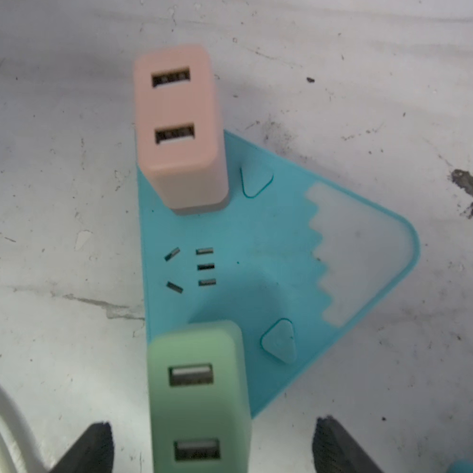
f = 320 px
Input: To get the teal triangular socket sharp after focusing on the green plug near [197, 408], would the focus have to move farther out?
Output: yes
Input: Would it be false to say the pink plug near [179, 126] is to the left of the teal triangular socket from the camera's view?
Output: no
Input: Which direction, right or left from the camera's perspective, does the pink plug near [179, 126] travel if someone pushes it directly toward the teal triangular socket?
Output: right
Input: If a portrait-mode effect kept the foreground crisp and blurred the background, which of the teal triangular socket or the green plug near [197, 408] would end up blurrier?
Output: the teal triangular socket
Input: In image coordinates where y increases downward, which object has the smaller y value: the teal triangular socket or the green plug near [197, 408]?
Output: the teal triangular socket
